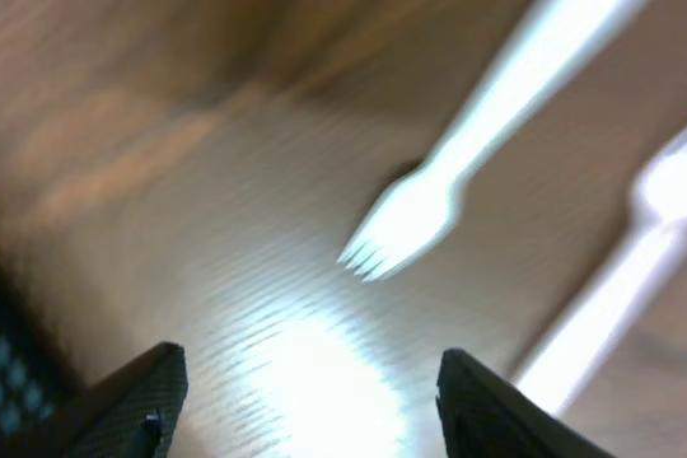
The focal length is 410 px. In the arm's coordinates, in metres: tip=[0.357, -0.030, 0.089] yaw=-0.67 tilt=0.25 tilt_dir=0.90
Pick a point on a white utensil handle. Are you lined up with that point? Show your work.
White utensil handle: pixel (585, 335)
Going straight down, the gripper lands at: (310, 264)
Error right in the picture: about 0.135 m
Error up in the picture: about -0.035 m
Picture right, in the arm's axes = (cos(yaw), sin(yaw)) = (cos(-0.67), sin(-0.67)) = (0.784, -0.621)
Picture up, in the arm's axes = (-sin(yaw), cos(yaw)) = (0.621, 0.784)
Move = error right * picture right + error up * picture up = 0.135 * (0.784, -0.621) + (-0.035) * (0.621, 0.784) = (0.084, -0.111) m
New position = tip + move = (0.357, -0.030) + (0.084, -0.111) = (0.441, -0.141) m
Distance to move = sqrt(0.084^2 + (-0.111)^2) = 0.139 m
Lined up (within 0.02 m)? 0.139 >= 0.02, so no
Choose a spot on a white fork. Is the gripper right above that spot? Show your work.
White fork: pixel (676, 188)
Going straight down, the gripper lands at: (310, 264)
Error right in the picture: about 0.165 m
Error up in the picture: about 0.036 m
Picture right, in the arm's axes = (cos(yaw), sin(yaw)) = (cos(-0.67), sin(-0.67)) = (0.784, -0.621)
Picture up, in the arm's axes = (-sin(yaw), cos(yaw)) = (0.621, 0.784)
Move = error right * picture right + error up * picture up = 0.165 * (0.784, -0.621) + 0.036 * (0.621, 0.784) = (0.152, -0.074) m
New position = tip + move = (0.357, -0.030) + (0.152, -0.074) = (0.509, -0.104) m
Distance to move = sqrt(0.152^2 + (-0.074)^2) = 0.169 m
Lined up (within 0.02 m)? 0.169 >= 0.02, so no
